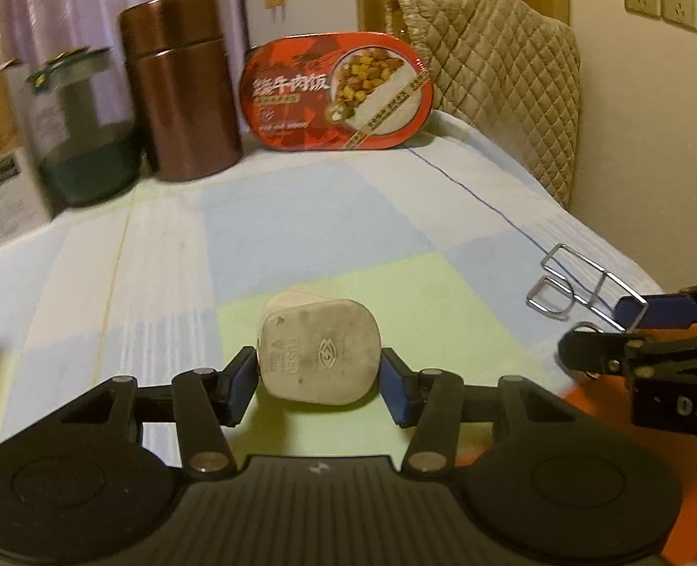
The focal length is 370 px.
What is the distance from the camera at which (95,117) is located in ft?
0.91

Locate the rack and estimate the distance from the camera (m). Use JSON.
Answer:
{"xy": [573, 277], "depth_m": 0.220}

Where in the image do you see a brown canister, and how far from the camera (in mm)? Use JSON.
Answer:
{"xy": [184, 87], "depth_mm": 296}

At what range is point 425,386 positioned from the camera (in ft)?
0.37

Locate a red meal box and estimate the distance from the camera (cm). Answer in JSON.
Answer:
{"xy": [334, 92], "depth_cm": 35.3}

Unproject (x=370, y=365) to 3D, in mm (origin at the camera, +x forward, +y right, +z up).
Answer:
(143, 9, -32)

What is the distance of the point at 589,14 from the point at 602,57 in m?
0.10

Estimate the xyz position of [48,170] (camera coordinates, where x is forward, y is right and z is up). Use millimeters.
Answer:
(277, -306, 112)

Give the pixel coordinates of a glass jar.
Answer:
(79,132)

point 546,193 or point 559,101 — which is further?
point 559,101

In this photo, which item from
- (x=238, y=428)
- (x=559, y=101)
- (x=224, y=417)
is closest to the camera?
(x=224, y=417)

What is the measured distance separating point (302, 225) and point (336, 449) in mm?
172

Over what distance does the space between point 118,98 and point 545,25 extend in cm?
64.9

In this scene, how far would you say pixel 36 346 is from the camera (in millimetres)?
178

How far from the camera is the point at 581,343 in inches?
5.78

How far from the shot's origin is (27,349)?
17.5cm

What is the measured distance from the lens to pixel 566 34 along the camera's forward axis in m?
0.48

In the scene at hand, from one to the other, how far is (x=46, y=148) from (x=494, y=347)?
417 millimetres

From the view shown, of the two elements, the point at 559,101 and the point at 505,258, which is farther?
the point at 559,101

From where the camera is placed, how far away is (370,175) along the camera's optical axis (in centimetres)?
33.6

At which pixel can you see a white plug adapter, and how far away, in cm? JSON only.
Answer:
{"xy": [321, 352], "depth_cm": 13.9}

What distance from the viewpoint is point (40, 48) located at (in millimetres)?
679
